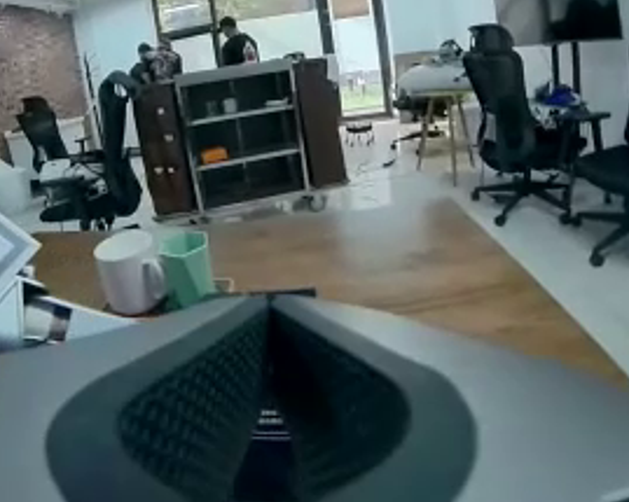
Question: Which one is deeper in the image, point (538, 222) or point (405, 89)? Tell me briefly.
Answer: That's point (405, 89).

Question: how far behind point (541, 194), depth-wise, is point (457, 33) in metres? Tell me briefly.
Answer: by 1.35 m

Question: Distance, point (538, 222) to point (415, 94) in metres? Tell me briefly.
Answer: Approximately 1.25 m.

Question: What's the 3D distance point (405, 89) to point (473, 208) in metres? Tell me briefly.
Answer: About 1.02 m, straight-line.

